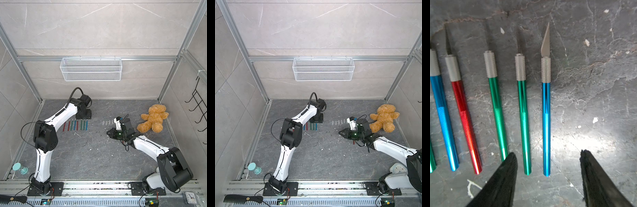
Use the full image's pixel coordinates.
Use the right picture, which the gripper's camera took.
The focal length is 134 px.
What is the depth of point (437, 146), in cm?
14.1
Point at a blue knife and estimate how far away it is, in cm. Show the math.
Position in the image: (546, 116)
Endpoints: (545, 31), (548, 176)
Size in the image = √((548 - 545)² + (176 - 31)²) = 145 px
True size ≈ 13.6 cm
Distance = focal length × true size / size in the image = 134 × 13.6 / 145 = 12.6 cm
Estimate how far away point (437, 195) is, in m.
0.157
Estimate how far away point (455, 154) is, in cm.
13.9
